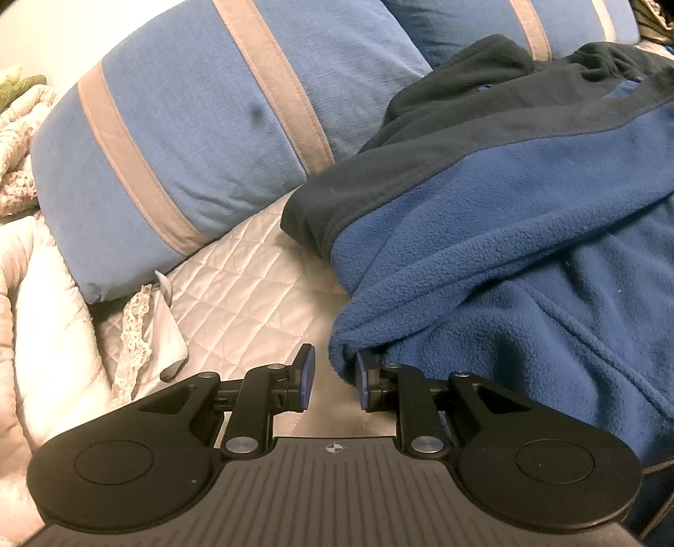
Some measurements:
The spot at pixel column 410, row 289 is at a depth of 13.2 cm.
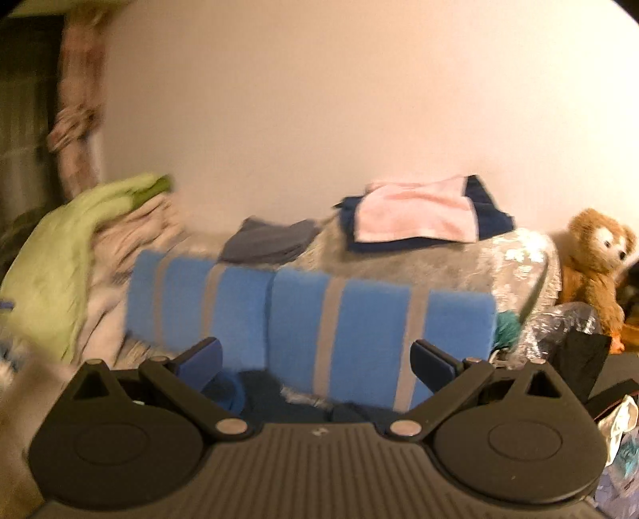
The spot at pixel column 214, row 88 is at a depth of 95.8 cm.
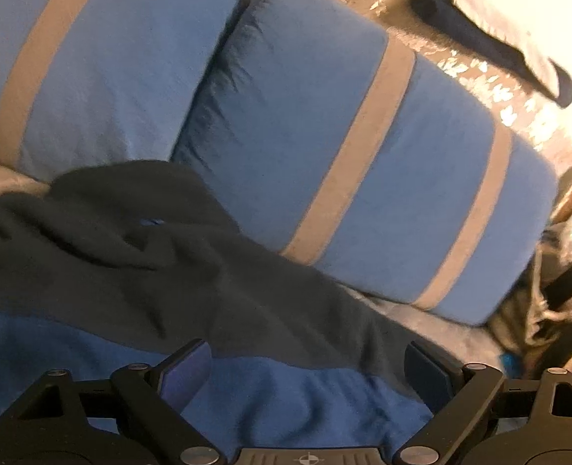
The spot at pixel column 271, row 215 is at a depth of 42.4 cm.
